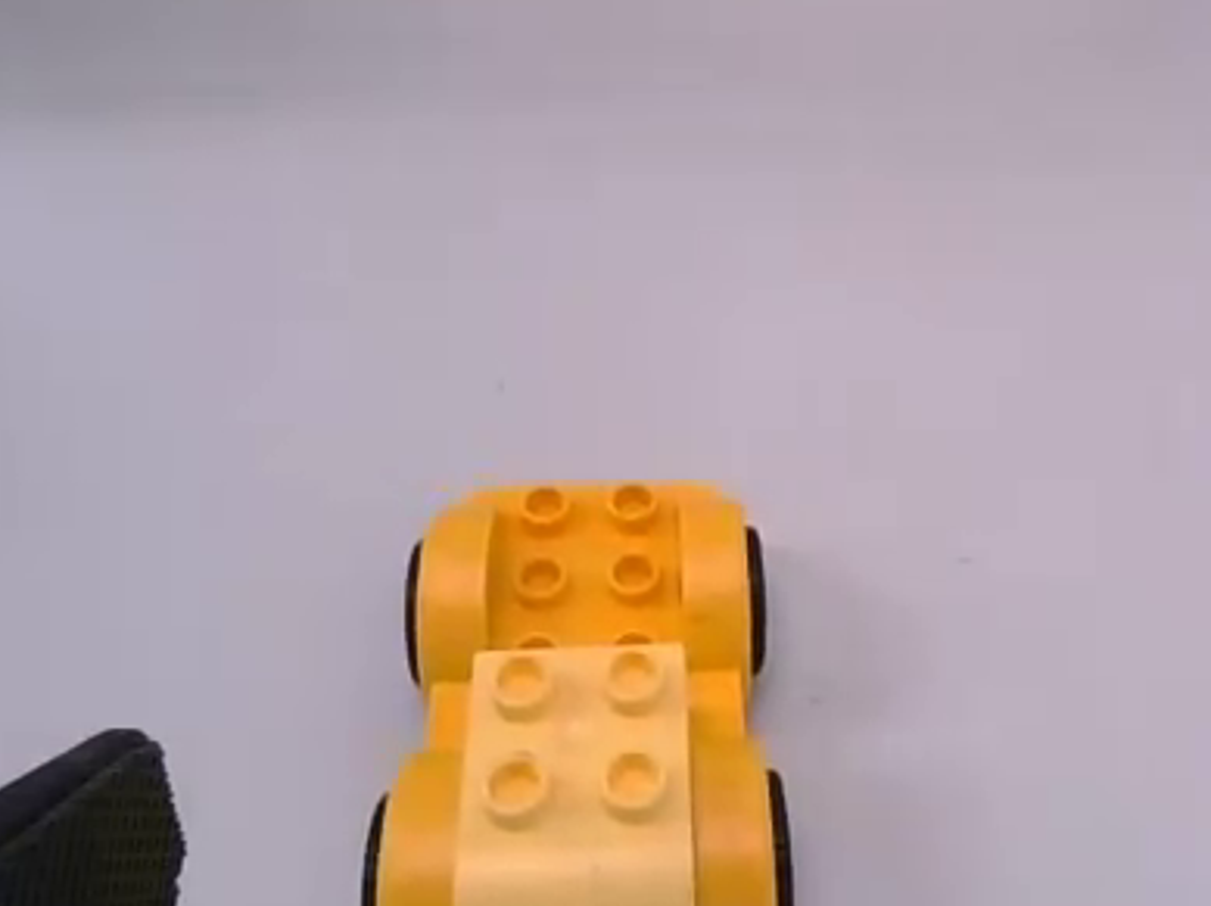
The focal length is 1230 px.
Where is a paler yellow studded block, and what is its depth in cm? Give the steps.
Pixel: (577, 857)
Opposite edges: (398, 777), (762, 754)
Apparent size = sqrt((762 - 398)^2 + (777 - 754)^2) = 365 px
Physical size ≈ 5.3 cm
Distance from the camera = focal length * physical size / apparent size = 1230 * 5.3 / 365 = 17.9 cm
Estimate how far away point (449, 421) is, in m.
0.269
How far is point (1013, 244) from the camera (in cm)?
32.0
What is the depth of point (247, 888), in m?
0.195
